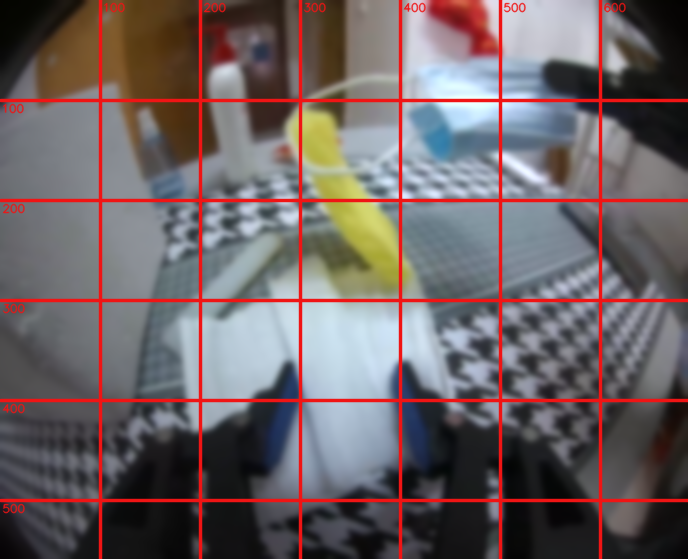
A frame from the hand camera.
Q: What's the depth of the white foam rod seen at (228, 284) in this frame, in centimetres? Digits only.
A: 15.7
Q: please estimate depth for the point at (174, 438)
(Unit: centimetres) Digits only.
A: 6.1
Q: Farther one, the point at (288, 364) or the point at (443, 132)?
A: point at (288, 364)
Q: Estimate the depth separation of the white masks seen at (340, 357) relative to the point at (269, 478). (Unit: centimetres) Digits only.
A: 3.0
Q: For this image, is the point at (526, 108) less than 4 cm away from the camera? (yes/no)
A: no
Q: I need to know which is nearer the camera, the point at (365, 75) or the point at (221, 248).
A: point at (221, 248)
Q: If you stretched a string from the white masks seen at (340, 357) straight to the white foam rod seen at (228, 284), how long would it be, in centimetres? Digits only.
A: 8.9
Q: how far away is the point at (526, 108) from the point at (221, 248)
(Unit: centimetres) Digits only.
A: 22.2
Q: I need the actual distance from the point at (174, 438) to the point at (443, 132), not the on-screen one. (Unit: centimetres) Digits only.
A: 14.5
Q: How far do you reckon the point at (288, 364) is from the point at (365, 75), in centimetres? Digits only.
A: 178.9
